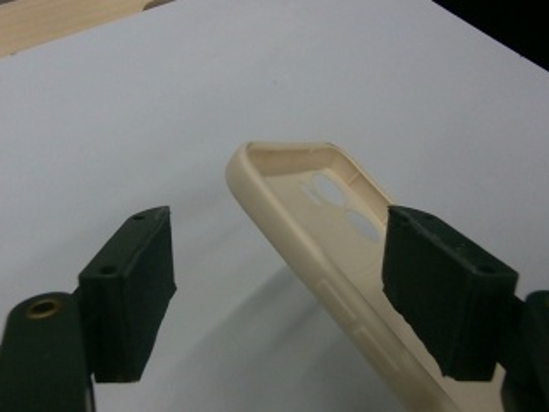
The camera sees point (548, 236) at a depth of 27.5 centimetres.
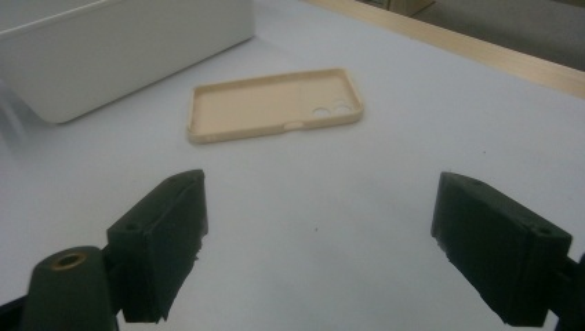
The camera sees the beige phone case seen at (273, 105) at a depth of 30.0 centimetres.
